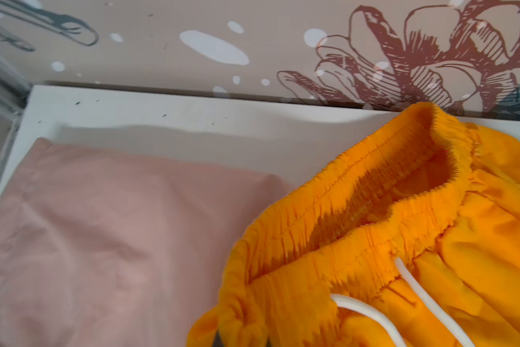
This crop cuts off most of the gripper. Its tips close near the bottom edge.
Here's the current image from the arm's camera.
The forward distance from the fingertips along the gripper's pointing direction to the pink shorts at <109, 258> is 0.097 meters.
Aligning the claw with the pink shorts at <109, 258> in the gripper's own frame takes 0.098 meters left and 0.052 meters down.
